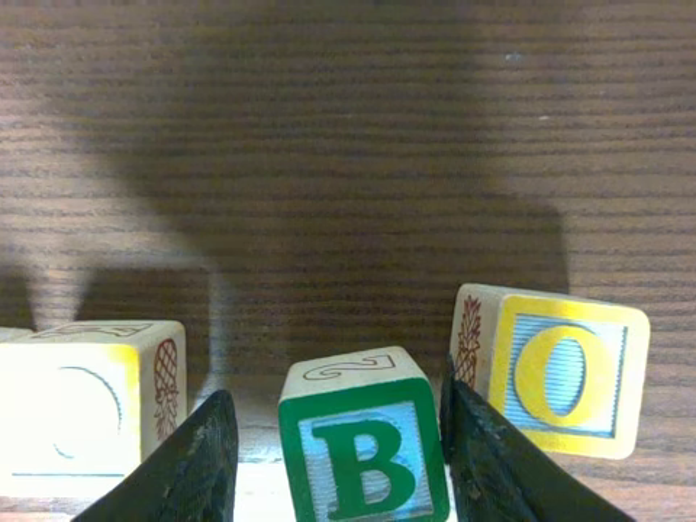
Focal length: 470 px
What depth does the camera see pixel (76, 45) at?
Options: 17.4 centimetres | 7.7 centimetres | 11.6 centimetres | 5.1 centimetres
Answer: 11.6 centimetres
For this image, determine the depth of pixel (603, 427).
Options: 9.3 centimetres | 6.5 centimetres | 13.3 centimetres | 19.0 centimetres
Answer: 9.3 centimetres
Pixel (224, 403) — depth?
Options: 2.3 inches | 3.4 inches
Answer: 3.4 inches
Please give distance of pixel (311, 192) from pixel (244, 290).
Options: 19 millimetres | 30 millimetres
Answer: 30 millimetres
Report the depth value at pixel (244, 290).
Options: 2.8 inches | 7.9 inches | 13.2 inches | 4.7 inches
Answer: 4.7 inches
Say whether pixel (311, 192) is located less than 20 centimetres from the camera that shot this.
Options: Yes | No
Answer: Yes
